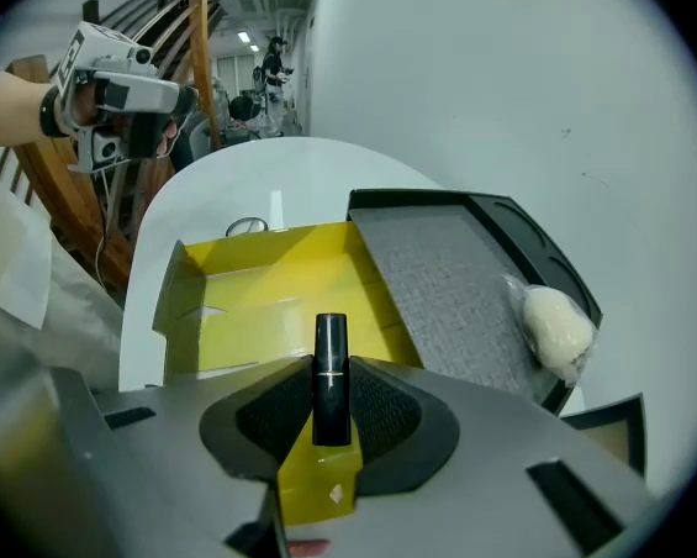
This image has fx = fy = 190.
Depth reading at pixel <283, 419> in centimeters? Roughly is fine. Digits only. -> 7
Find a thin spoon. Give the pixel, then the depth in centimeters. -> No thin spoon visible
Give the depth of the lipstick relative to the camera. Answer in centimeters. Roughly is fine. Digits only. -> 12
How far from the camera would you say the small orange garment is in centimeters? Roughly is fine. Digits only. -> Not in this picture
